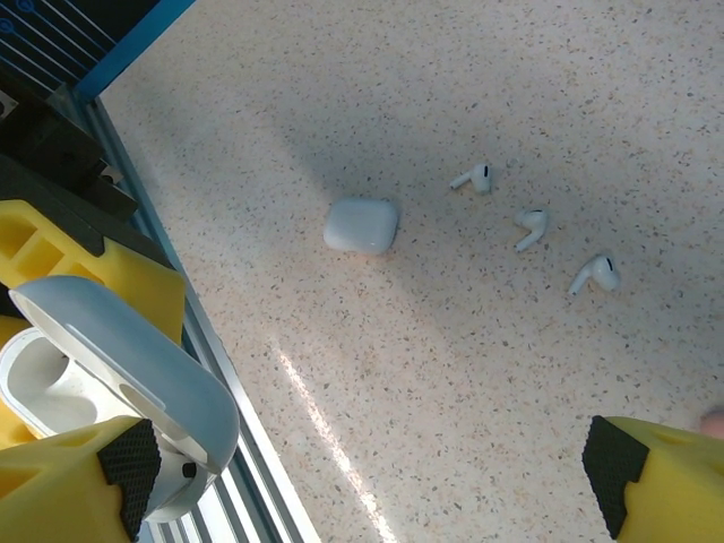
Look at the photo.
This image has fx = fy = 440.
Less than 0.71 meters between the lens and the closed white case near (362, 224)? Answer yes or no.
Yes.
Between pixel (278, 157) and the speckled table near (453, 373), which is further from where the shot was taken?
Pixel (278, 157).
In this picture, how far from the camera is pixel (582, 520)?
0.259 meters.
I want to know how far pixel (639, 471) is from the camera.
0.076 meters.
